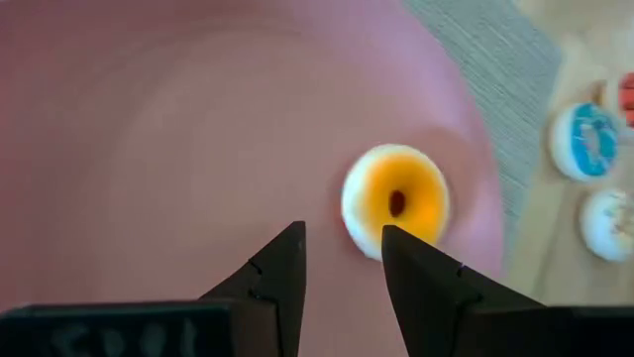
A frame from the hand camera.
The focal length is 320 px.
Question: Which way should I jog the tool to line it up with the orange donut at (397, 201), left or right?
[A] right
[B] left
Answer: [A]

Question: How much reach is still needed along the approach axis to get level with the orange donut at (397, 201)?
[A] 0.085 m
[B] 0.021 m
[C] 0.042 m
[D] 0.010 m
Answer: [C]

